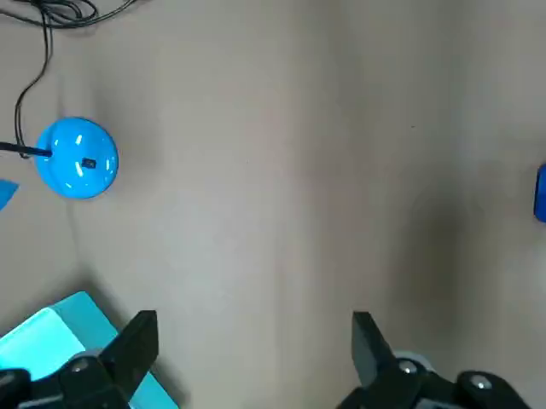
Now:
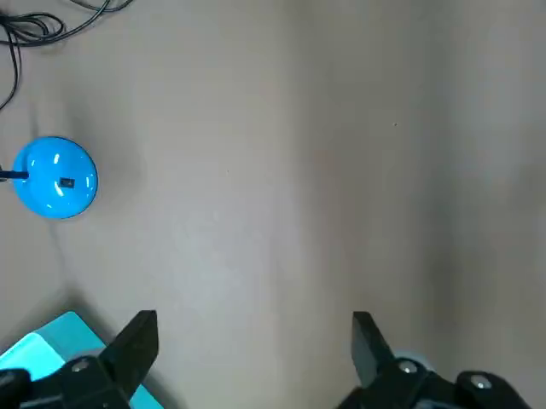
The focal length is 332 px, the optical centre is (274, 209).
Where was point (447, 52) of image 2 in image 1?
[467, 60]
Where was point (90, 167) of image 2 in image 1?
[112, 150]
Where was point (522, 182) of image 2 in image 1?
[532, 192]
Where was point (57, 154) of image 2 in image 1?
[80, 135]
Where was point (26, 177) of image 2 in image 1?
[49, 156]
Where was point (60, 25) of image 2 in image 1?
[93, 10]
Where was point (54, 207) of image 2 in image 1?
[73, 187]
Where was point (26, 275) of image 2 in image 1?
[40, 252]
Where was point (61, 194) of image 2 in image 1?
[81, 175]
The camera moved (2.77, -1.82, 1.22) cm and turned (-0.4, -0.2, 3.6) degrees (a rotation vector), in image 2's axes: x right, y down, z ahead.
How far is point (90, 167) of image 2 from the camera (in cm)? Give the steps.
In image 1: (112, 150)
Lens distortion: small
Without the rotation = (112, 150) rotated by (0.4, 0.2, -3.6) degrees = (110, 158)
Disparity in x = 110 - 90 = 20 px
Pixels from centre = 110 - 274 = -164 px
Depth = (focal length * move right - pixels from centre * move ahead) / disparity = (332 * 2.77 - (-164) * 1.22) / 20 = (919.64 - (-200.08)) / 20 = 1119.72 / 20 = 56.0 cm
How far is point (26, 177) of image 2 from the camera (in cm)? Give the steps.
In image 1: (49, 156)
Lens distortion: small
Without the rotation = (49, 156) rotated by (0.4, 0.2, -3.6) degrees = (48, 168)
Disparity in x = 48 - 26 = 22 px
Pixels from centre = 48 - 274 = -226 px
Depth = (focal length * move right - pixels from centre * move ahead) / disparity = (332 * 2.77 - (-226) * 1.22) / 22 = (919.64 - (-275.72)) / 22 = 1195.36 / 22 = 54.3 cm
